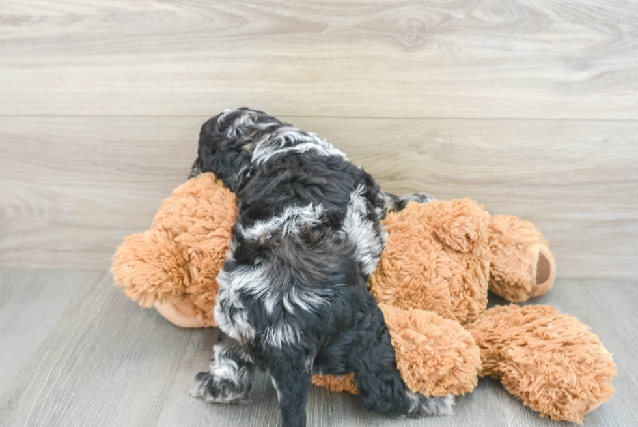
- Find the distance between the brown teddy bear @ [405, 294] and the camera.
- 55.2 cm
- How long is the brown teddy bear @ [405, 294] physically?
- 46.0 cm
